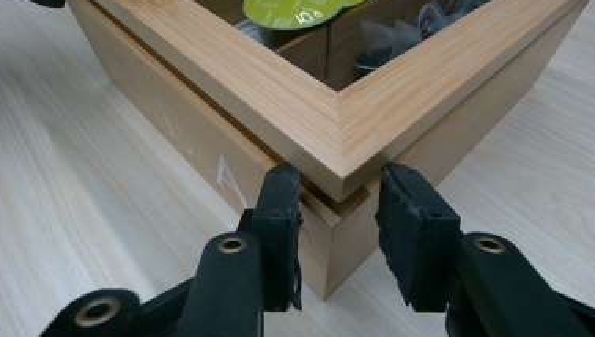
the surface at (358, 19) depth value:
0.183m.
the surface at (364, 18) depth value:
0.185m.
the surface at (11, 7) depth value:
0.340m.
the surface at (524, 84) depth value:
0.220m.
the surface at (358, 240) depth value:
0.124m.
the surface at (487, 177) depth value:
0.202m.
